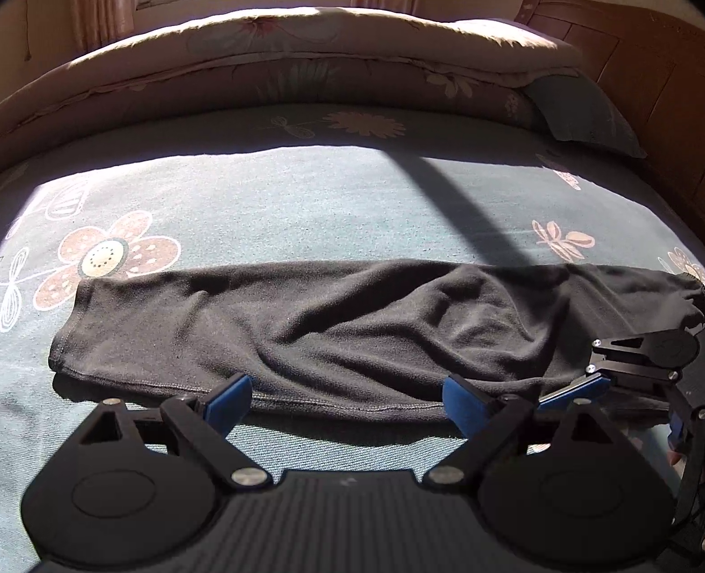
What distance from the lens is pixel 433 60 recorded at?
2.069ft

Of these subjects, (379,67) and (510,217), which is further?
(379,67)

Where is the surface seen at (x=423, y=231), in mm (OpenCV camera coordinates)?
(74, -57, 340)

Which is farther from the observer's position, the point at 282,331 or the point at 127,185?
the point at 127,185

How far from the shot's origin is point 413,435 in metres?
0.19

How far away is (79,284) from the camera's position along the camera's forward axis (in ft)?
0.78

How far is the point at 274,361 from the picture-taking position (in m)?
0.22

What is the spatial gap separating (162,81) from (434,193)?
59.5 centimetres

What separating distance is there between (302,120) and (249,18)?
279mm

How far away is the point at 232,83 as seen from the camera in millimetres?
556

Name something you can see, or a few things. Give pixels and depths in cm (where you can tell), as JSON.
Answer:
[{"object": "wooden headboard", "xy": [643, 64]}, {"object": "rolled floral quilt", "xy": [284, 55], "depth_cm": 55.5}, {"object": "blue-green sheet", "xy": [307, 199], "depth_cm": 35.7}, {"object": "black fleece garment", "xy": [334, 324], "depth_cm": 24.7}, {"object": "pillow", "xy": [580, 113], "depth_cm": 63.8}]

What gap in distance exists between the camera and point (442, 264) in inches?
11.88

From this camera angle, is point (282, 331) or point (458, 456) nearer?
point (458, 456)

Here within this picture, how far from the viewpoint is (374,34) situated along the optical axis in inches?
22.13

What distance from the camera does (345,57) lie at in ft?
1.94

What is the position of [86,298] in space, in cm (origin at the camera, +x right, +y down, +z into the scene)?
(-23.8, 0.9, 23.0)

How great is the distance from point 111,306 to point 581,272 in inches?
19.06

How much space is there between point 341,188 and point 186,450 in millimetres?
350
